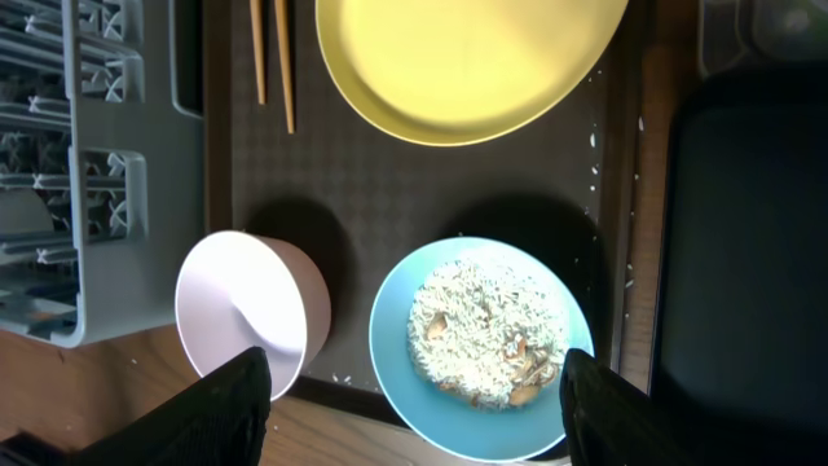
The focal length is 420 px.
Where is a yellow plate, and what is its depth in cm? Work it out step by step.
Location: (453, 69)
Endpoints: (330, 73), (586, 73)
Size in the image = 586 − 330 = 256 px
True size ≈ 15.4 cm
Distance from the camera = focal length × true size ÷ size in the image = 420 × 15.4 ÷ 256 = 25.3 cm
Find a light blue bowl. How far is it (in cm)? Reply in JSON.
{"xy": [507, 435], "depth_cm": 23.6}
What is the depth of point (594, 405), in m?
0.084
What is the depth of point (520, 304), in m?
0.242
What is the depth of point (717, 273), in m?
0.212
